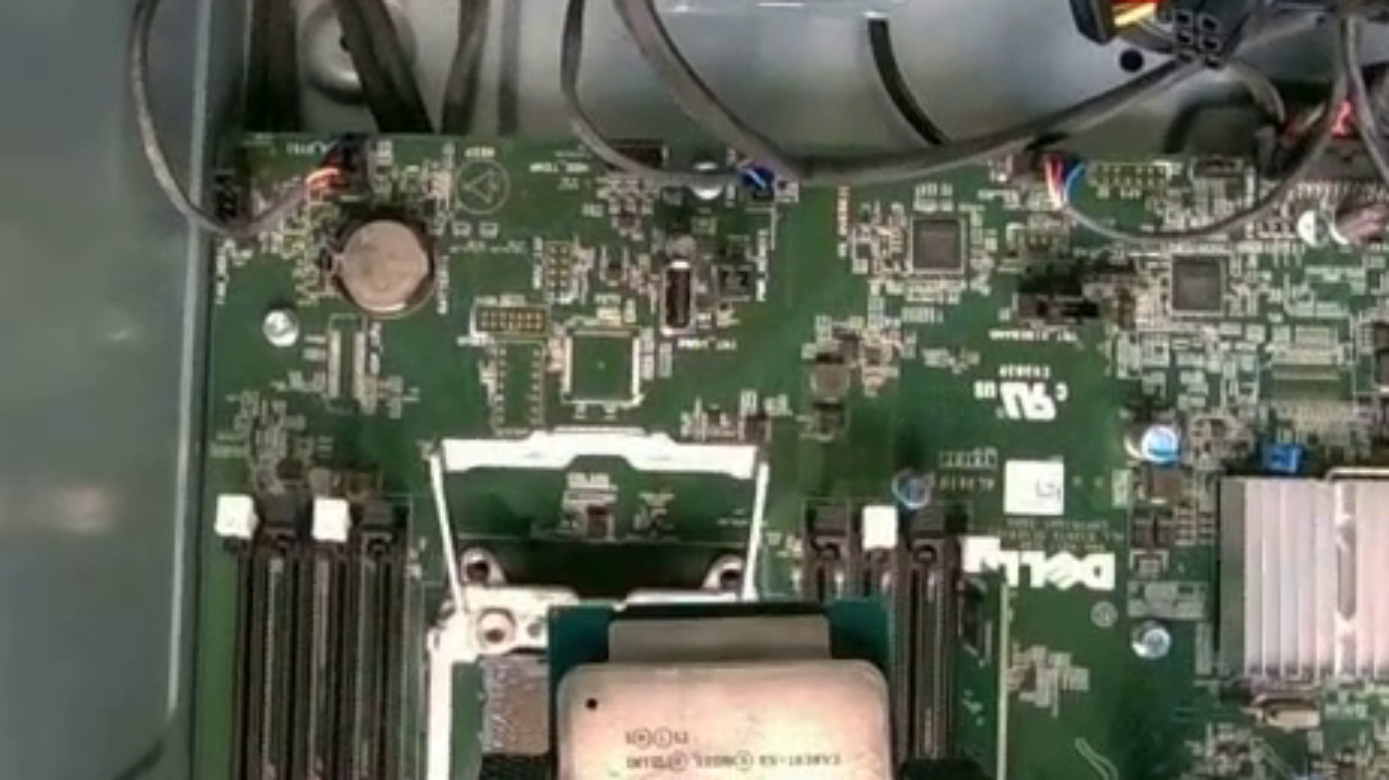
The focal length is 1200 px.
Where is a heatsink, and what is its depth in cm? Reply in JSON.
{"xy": [1333, 561], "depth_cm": 24.9}
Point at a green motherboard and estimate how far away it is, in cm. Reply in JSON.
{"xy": [998, 417], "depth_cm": 26.4}
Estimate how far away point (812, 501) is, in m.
0.263
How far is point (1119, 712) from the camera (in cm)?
26.0
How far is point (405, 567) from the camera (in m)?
0.263
